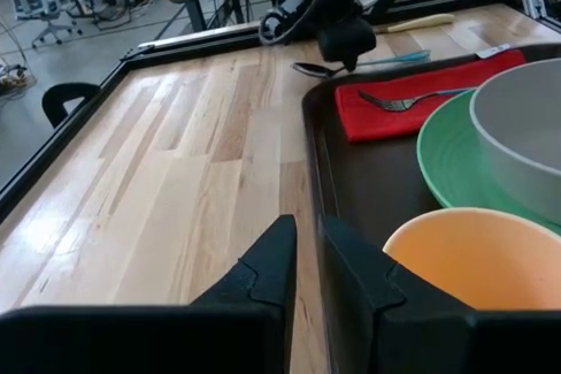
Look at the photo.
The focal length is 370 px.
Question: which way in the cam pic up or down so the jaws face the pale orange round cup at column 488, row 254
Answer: down

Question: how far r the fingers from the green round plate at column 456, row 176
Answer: 0.250 m

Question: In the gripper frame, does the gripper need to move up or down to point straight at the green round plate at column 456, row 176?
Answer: down

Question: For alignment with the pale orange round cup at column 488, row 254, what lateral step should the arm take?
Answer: right: 0.096 m

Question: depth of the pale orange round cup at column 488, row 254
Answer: 0.186 m

